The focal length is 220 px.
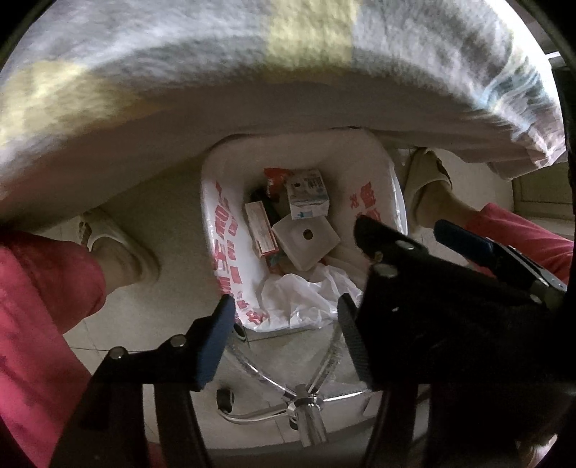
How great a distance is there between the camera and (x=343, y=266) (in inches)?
13.92

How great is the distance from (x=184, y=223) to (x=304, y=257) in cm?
25.7

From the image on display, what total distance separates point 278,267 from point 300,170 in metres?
0.175

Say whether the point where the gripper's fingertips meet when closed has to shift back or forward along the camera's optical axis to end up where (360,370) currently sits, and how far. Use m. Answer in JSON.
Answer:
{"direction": "back", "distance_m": 0.061}

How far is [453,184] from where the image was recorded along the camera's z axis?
50.9 cm

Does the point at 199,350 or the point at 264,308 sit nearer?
the point at 199,350

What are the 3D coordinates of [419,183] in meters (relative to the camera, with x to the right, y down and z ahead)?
(0.310, -0.135, 0.430)

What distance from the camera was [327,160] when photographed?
1.044 feet

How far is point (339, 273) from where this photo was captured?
30.7 centimetres

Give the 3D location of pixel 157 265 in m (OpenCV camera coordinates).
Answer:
(-0.282, 0.053, 0.429)

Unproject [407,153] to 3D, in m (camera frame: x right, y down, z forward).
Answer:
(0.316, -0.230, 0.477)

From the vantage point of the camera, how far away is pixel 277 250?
384 mm

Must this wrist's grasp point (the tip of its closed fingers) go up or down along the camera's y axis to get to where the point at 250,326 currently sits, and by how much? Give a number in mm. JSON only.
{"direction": "down", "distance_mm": 62}

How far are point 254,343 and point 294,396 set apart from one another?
156 millimetres

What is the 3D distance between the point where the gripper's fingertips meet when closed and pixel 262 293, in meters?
0.183

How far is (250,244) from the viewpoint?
1.191ft

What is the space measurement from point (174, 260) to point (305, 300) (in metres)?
0.316

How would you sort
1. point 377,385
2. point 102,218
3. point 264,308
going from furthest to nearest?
point 102,218, point 264,308, point 377,385

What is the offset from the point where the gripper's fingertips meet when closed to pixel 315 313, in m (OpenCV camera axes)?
(0.035, 0.049, 0.117)

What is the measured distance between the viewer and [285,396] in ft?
1.198

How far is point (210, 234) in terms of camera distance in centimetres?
22.1

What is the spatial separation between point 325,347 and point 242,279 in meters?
0.329

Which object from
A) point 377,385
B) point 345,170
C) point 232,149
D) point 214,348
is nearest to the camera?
point 377,385

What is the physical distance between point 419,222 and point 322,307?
13.59 inches

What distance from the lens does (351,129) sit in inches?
8.89

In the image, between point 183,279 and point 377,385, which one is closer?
point 377,385

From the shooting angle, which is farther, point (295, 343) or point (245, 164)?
point (295, 343)
